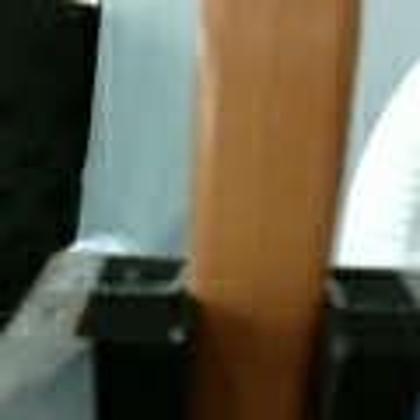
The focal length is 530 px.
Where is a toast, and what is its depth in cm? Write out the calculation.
Pixel: (271, 176)
Endpoints: (195, 206), (335, 212)
Size in pixels = sqrt((335 - 195)^2 + (212 - 206)^2) = 140 px
True size: about 1.5 cm
Depth = focal length * true size / size in pixels = 530 * 1.5 / 140 = 5.7 cm
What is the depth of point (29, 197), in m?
0.704
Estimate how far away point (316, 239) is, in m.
0.057
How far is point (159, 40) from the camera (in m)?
0.471
